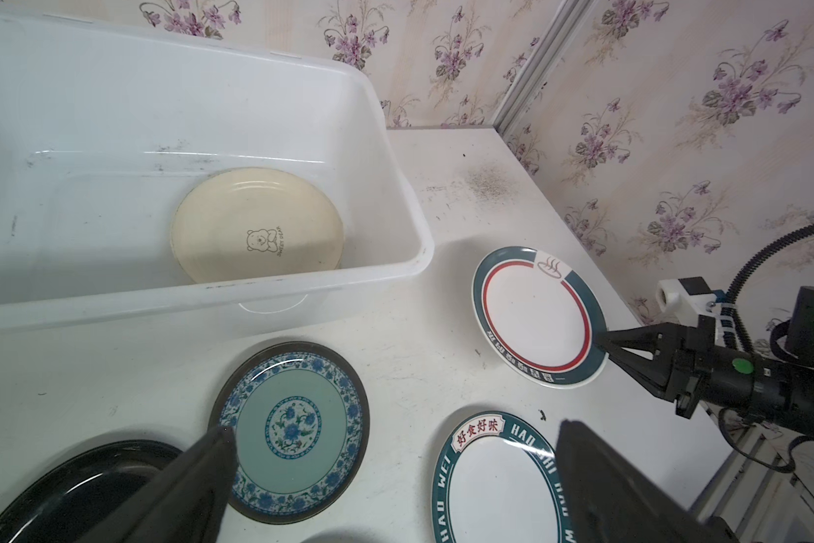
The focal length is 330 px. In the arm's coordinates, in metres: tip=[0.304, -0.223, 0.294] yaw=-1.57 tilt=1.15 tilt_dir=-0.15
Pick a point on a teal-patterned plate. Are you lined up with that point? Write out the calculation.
Teal-patterned plate: pixel (292, 403)
Where the gripper would land if it went straight down: (305, 499)
Offset right in the image ≈ -0.025 m
Offset up in the image ≈ 0.077 m
Image right, in the arm's axes = (cos(yaw), sin(yaw)) = (cos(-1.57), sin(-1.57)) = (0.001, -1.000)
Image up, in the arm's axes = (-sin(yaw), cos(yaw)) = (1.000, 0.001)
Move = offset right × image right + offset up × image up = -0.025 × (0.001, -1.000) + 0.077 × (1.000, 0.001) = (0.077, 0.025) m
Target = tip + move = (0.304, -0.223) + (0.077, 0.025) = (0.381, -0.198) m
Distance to move = √(0.077² + 0.025²) = 0.081 m
Lined up (within 0.02 m)? 0.081 ≥ 0.02, so no
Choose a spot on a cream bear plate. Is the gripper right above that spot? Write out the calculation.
Cream bear plate: pixel (256, 225)
Where the gripper would land if it went straight down: (305, 499)
Offset right in the image ≈ -0.106 m
Offset up in the image ≈ 0.265 m
Image right, in the arm's axes = (cos(yaw), sin(yaw)) = (cos(-1.57), sin(-1.57)) = (0.001, -1.000)
Image up, in the arm's axes = (-sin(yaw), cos(yaw)) = (1.000, 0.001)
Move = offset right × image right + offset up × image up = -0.106 × (0.001, -1.000) + 0.265 × (1.000, 0.001) = (0.265, 0.106) m
Target = tip + move = (0.304, -0.223) + (0.265, 0.106) = (0.569, -0.117) m
Distance to move = √(0.265² + 0.106²) = 0.285 m
Lined up (within 0.02 m)? 0.285 ≥ 0.02, so no
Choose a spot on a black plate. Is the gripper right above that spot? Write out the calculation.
Black plate: pixel (72, 498)
Where the gripper would land if it went straight down: (305, 499)
Offset right in the image ≈ -0.173 m
Offset up in the image ≈ -0.002 m
Image right, in the arm's axes = (cos(yaw), sin(yaw)) = (cos(-1.57), sin(-1.57)) = (0.001, -1.000)
Image up, in the arm's axes = (-sin(yaw), cos(yaw)) = (1.000, 0.001)
Move = offset right × image right + offset up × image up = -0.173 × (0.001, -1.000) + (-0.002) × (1.000, 0.001) = (-0.002, 0.173) m
Target = tip + move = (0.304, -0.223) + (-0.002, 0.173) = (0.302, -0.050) m
Distance to move = √((-0.002)² + 0.173²) = 0.173 m
Lined up (within 0.02 m)? 0.173 ≥ 0.02, so no
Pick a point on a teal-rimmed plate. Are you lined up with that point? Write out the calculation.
Teal-rimmed plate: pixel (539, 315)
Where the gripper would land if it went straight down: (305, 499)
Offset right in the image ≈ 0.273 m
Offset up in the image ≈ 0.192 m
Image right, in the arm's axes = (cos(yaw), sin(yaw)) = (cos(-1.57), sin(-1.57)) = (0.001, -1.000)
Image up, in the arm's axes = (-sin(yaw), cos(yaw)) = (1.000, 0.001)
Move = offset right × image right + offset up × image up = 0.273 × (0.001, -1.000) + 0.192 × (1.000, 0.001) = (0.192, -0.273) m
Target = tip + move = (0.304, -0.223) + (0.192, -0.273) = (0.496, -0.496) m
Distance to move = √(0.192² + (-0.273)²) = 0.334 m
Lined up (within 0.02 m)? 0.334 ≥ 0.02, so no
